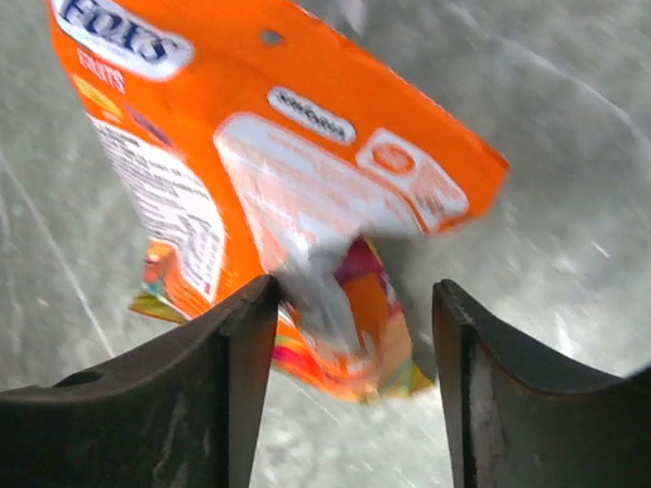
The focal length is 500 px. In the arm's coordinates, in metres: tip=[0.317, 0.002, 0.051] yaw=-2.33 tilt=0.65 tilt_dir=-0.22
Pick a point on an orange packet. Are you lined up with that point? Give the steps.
Orange packet: pixel (268, 148)
Where the gripper would land if it went straight down: (364, 283)
Error right in the picture ≈ -0.016 m
Error up in the picture ≈ 0.043 m
Picture right, in the arm's axes = (cos(yaw), sin(yaw)) = (cos(-2.33), sin(-2.33)) = (-0.688, -0.725)
Picture up, in the arm's axes = (-sin(yaw), cos(yaw)) = (0.725, -0.688)
Move = error right * picture right + error up * picture up = -0.016 * (-0.688, -0.725) + 0.043 * (0.725, -0.688) = (0.042, -0.018) m
New position = tip + move = (0.317, 0.002) + (0.042, -0.018) = (0.359, -0.016) m
Length of the move = sqrt(0.042^2 + (-0.018)^2) = 0.046 m
Lined up (within 0.02 m)? 0.046 >= 0.02, so no
